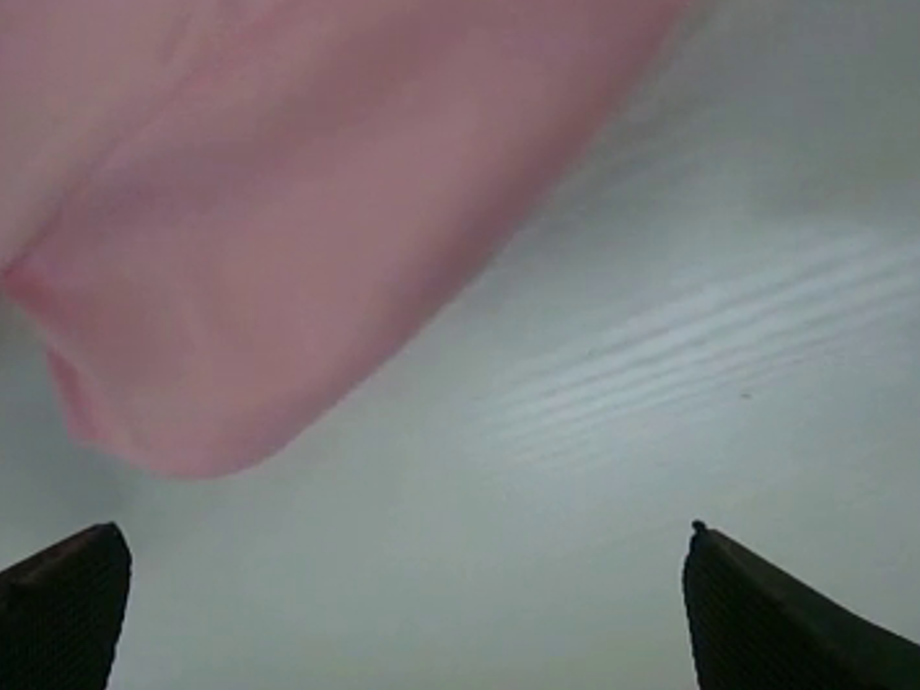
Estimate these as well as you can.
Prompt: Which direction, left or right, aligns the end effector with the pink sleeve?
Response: Left.

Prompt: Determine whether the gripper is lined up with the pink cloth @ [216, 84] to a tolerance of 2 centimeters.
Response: No.

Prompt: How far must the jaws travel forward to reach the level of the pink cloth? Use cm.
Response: Roughly 10 centimeters.

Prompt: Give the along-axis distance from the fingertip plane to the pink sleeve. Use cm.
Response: Roughly 8 centimeters.

